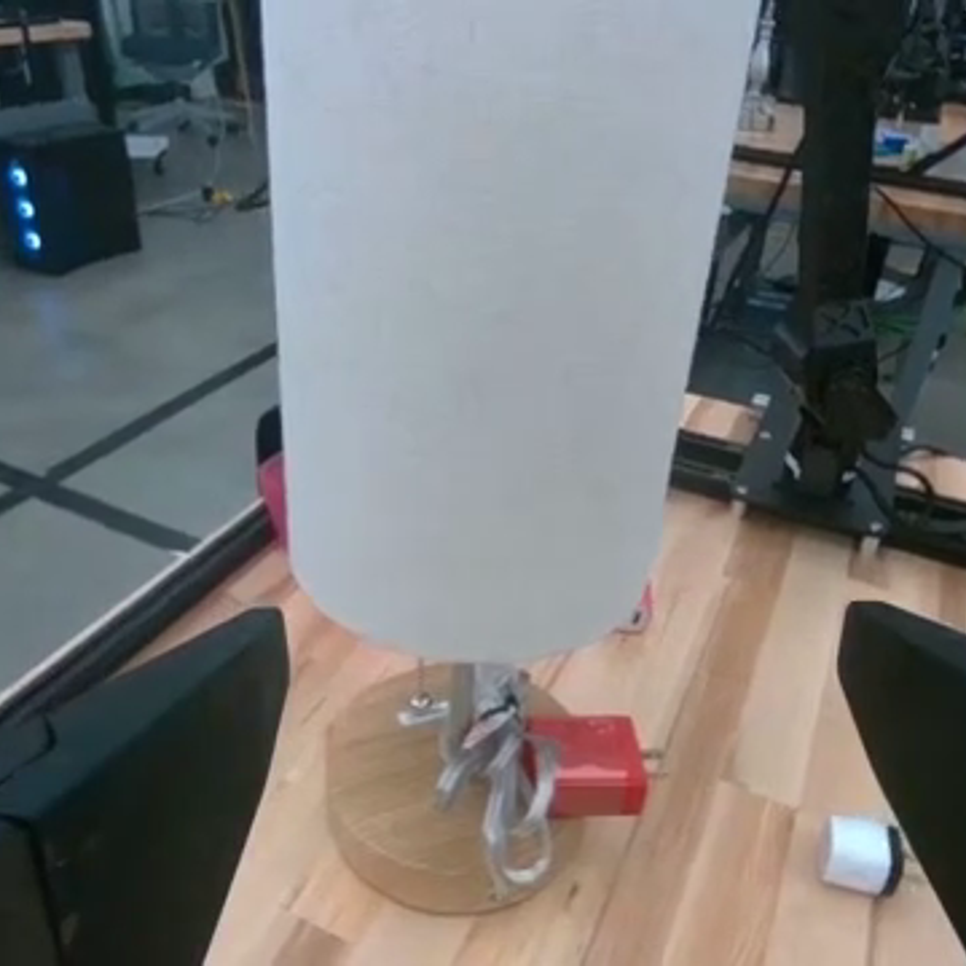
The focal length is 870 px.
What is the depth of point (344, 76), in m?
0.245
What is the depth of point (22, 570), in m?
1.979
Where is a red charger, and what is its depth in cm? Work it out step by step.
Location: (602, 763)
Opposite edges: (587, 717), (587, 817)
Size in the image = 817 − 717 = 100 px
Actual size ≈ 4.9 cm
Distance from the camera = focal length × actual size ÷ size in the image = 870 × 4.9 ÷ 100 = 42.6 cm
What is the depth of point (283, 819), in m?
0.463
